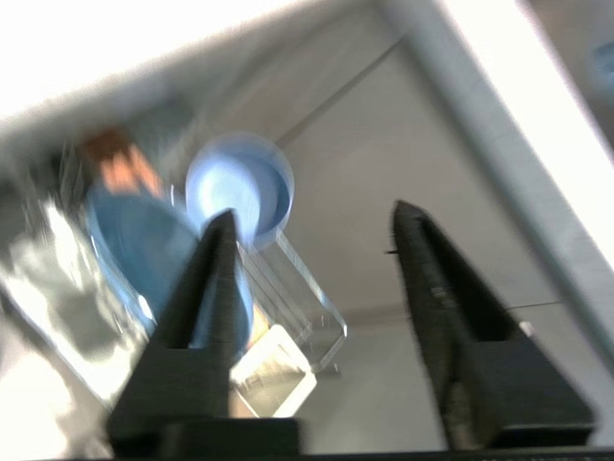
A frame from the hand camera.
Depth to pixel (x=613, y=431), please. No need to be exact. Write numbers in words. forty-eight centimetres
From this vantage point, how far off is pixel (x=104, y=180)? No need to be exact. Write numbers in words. forty-four centimetres
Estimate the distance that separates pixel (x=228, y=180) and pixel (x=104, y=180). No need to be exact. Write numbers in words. fourteen centimetres
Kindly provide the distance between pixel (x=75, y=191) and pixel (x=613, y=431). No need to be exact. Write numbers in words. sixty-six centimetres
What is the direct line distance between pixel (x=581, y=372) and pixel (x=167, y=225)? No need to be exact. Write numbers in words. forty-seven centimetres
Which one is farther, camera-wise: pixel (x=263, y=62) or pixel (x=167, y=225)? pixel (x=263, y=62)
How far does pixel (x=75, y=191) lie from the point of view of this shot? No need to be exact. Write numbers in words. forty-six centimetres
